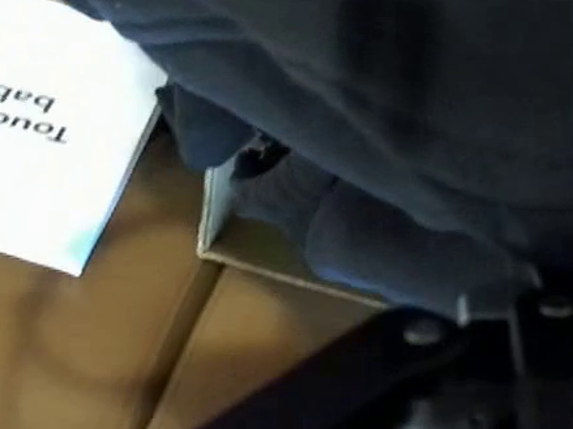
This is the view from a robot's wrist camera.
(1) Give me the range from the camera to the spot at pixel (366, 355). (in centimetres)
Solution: Estimated at 11.6 centimetres.
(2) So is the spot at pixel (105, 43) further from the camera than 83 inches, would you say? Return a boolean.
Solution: false
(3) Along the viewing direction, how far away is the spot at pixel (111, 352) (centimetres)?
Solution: Around 68.0 centimetres.
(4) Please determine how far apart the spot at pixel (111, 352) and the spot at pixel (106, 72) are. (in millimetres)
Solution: That's roughly 284 millimetres.
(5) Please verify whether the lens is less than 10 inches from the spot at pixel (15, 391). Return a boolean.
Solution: false
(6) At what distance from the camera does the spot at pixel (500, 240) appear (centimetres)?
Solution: Somewhere near 14.7 centimetres.
